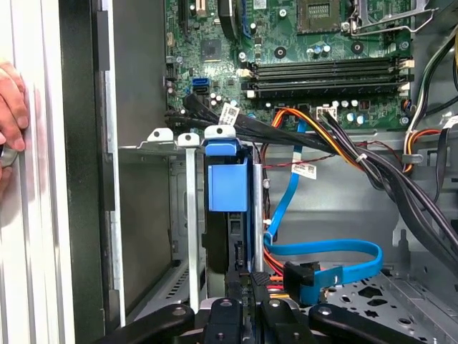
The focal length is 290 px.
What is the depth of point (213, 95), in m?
0.288
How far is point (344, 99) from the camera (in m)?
0.276
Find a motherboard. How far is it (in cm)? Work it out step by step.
Location: (261, 56)
Opposite edges: (166, 61), (412, 65)
Apparent size = sqrt((412 - 166)**2 + (65 - 61)**2) = 246 px
Real size ~ 23.8 cm
Distance = focal length * real size / apparent size = 290 * 23.8 / 246 = 28.1 cm
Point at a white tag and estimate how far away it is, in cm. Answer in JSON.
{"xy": [230, 112], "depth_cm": 22.4}
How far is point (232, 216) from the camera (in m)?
0.164
